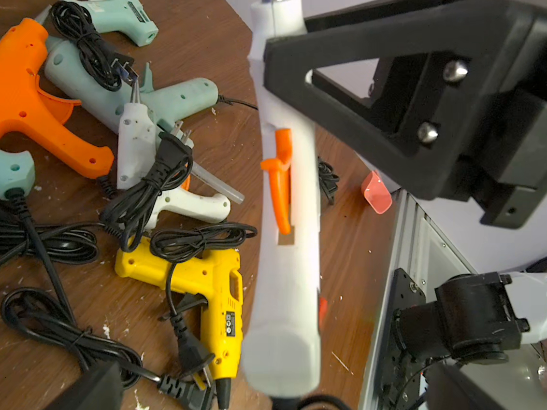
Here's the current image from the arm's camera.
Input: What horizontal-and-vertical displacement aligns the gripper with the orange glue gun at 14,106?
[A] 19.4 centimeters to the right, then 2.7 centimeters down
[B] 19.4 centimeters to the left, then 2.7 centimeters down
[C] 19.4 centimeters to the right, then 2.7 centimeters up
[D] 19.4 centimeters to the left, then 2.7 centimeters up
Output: D
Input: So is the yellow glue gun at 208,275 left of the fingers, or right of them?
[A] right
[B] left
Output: B
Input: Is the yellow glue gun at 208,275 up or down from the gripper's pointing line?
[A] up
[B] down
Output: B
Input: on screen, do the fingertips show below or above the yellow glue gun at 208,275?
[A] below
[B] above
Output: A
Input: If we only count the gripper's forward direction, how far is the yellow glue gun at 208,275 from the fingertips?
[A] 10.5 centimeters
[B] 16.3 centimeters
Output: B
